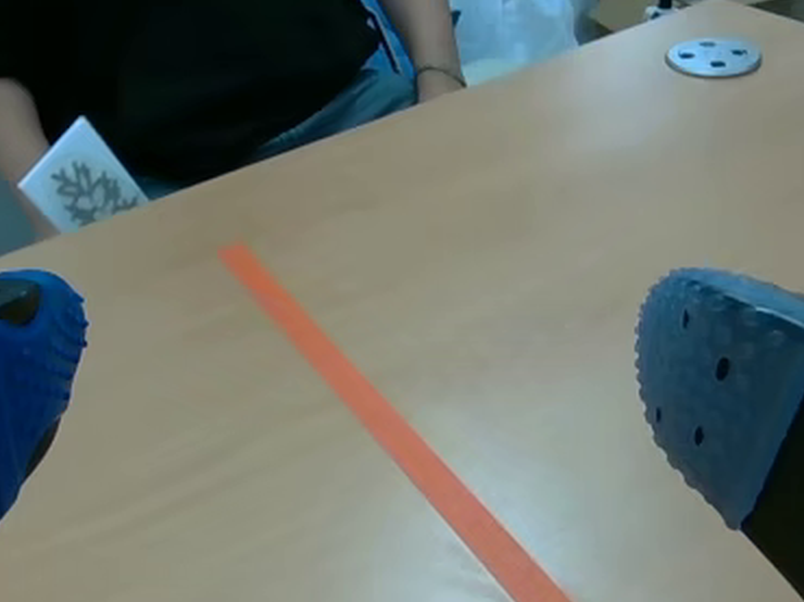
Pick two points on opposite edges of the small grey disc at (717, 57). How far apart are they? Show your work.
Real size ≈ 7.7 cm
Edge pixels: (668, 57), (761, 57)
Size in pixels = 761 − 668 = 93 px
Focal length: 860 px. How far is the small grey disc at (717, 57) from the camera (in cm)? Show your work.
Distance from the camera = focal length × real size ÷ size in pixels = 860 × 7.7 ÷ 93 = 71.2 cm
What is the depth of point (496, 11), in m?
2.12
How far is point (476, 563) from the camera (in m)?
0.38
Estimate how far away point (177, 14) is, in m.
0.87
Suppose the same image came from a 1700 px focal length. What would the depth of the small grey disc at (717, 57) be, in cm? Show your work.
Distance from the camera = focal length × real size ÷ size in pixels = 1700 × 7.7 ÷ 93 = 140.8 cm
